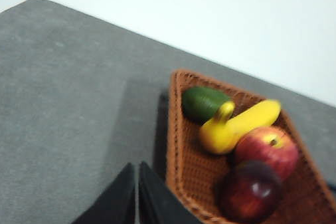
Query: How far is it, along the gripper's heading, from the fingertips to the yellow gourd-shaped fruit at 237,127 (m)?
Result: Roughly 0.27 meters ahead of the tips.
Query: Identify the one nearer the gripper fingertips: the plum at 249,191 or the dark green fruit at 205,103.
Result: It's the plum that's closer.
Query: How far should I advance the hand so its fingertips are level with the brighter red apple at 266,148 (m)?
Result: Estimated 0.21 meters.
